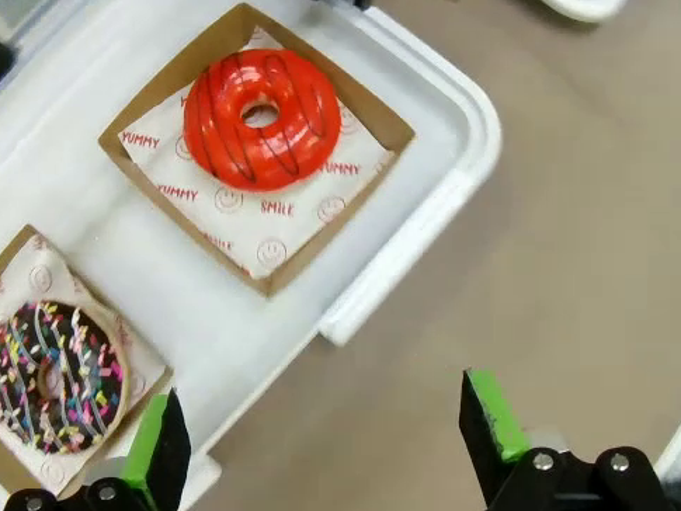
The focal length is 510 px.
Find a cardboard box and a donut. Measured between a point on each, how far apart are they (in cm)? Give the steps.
Cardboard box: at (228, 34), depth ≈ 30.3 cm
Donut: at (252, 159), depth ≈ 27.5 cm
Gap across the image ≈ 8.8 cm
Depth gap = 30.3 − 27.5 = 2.8 cm
Straight-line distance = √(gap across the image² + depth gap²) = √(8.8² + 2.8²) = 9.2 cm
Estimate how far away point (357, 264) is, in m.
0.29
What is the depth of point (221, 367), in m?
0.29
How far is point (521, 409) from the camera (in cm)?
29.6
